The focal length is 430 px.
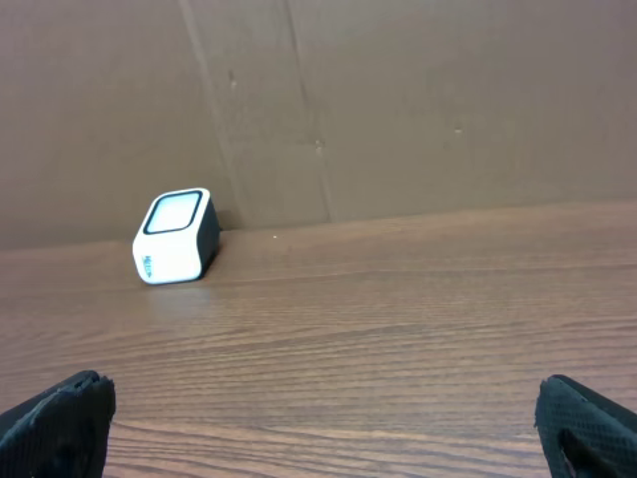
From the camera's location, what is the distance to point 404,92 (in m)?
0.55

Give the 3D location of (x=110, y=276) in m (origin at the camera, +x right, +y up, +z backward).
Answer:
(-0.302, -0.055, -0.636)

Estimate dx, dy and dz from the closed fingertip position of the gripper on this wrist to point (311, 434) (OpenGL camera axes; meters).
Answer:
(-0.008, -0.108, -0.217)

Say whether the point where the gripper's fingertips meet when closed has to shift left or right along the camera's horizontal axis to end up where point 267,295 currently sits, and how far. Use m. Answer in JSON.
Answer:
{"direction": "left", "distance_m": 0.062}

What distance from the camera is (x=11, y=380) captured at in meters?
0.45

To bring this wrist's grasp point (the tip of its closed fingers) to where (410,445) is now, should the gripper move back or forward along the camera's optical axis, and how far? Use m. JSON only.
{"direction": "forward", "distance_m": 0.193}

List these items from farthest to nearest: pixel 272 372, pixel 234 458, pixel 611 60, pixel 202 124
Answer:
1. pixel 202 124
2. pixel 611 60
3. pixel 272 372
4. pixel 234 458

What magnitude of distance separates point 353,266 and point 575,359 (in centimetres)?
26.0

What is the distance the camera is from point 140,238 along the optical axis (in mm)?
568

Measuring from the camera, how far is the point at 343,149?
61.0 cm

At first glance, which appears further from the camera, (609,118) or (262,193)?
(262,193)

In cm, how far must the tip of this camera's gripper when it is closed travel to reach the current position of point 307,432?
24.5

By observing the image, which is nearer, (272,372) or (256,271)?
(272,372)

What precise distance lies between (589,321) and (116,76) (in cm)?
67.7

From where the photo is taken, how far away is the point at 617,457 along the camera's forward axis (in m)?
0.07

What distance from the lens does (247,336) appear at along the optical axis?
436mm

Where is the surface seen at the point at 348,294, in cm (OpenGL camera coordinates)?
(3.3, -6.0, -47.0)

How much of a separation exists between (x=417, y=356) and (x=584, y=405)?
0.968 feet

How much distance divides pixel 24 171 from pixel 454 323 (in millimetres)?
793

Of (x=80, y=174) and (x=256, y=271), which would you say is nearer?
(x=256, y=271)

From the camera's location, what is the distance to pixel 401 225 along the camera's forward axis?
59.7cm

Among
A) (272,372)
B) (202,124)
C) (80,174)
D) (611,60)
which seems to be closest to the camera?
(272,372)

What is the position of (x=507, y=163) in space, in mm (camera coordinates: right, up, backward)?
(253, 100, -565)

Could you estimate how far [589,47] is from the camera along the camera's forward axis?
0.48 metres

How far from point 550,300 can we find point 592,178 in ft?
0.83

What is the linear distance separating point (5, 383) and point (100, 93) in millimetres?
429

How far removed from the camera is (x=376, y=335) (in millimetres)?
398
